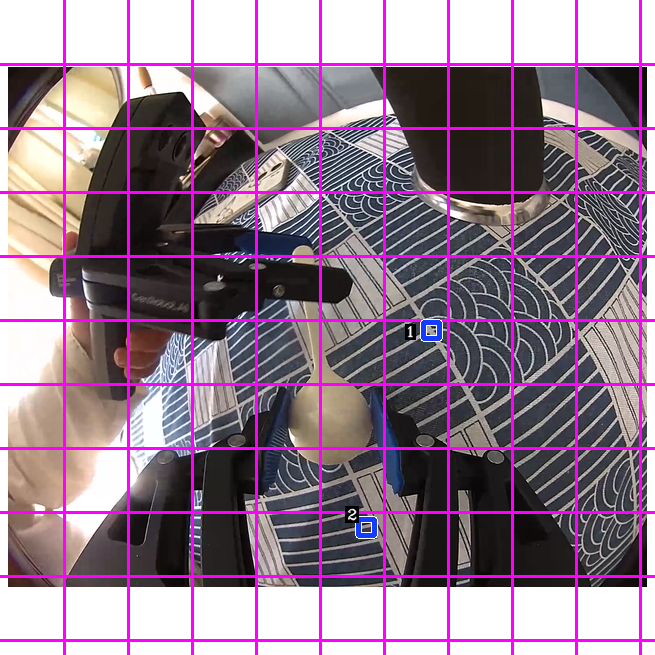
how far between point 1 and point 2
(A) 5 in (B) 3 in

(A) 5 in

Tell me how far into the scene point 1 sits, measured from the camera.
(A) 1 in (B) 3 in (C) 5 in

(C) 5 in

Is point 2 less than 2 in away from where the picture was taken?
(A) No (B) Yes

(A) No

